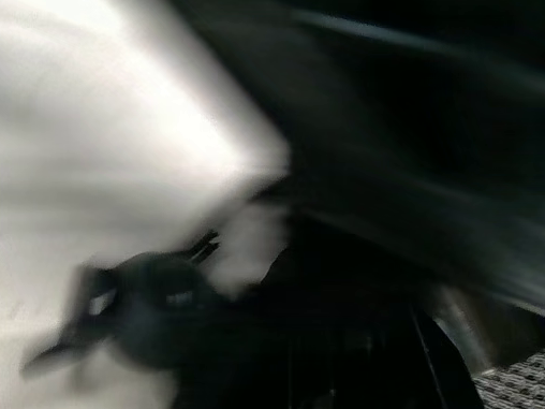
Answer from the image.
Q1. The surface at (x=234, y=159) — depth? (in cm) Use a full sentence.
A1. Along the camera's viewing axis, the surface at (x=234, y=159) is 13.0cm out.

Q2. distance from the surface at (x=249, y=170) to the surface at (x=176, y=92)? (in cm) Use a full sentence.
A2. The 3D distance between the surface at (x=249, y=170) and the surface at (x=176, y=92) comes to 3.3cm.

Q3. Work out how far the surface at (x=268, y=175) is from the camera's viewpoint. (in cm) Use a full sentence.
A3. The distance between the lens and the surface at (x=268, y=175) is 13.2cm.

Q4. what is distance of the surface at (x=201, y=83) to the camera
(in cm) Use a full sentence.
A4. The distance between the camera and the surface at (x=201, y=83) comes out to 13.5cm.

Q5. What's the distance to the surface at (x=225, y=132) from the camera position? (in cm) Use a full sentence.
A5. The distance between the lens and the surface at (x=225, y=132) is 13.2cm.

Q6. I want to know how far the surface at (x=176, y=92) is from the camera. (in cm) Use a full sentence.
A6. The distance between the lens and the surface at (x=176, y=92) is 13.2cm.

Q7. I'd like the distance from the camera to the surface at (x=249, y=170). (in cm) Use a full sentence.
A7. In camera coordinates, the surface at (x=249, y=170) has a depth of 13.0cm.

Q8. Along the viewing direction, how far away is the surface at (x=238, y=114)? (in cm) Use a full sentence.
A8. Measured from the camera, the surface at (x=238, y=114) is 13.6cm away.

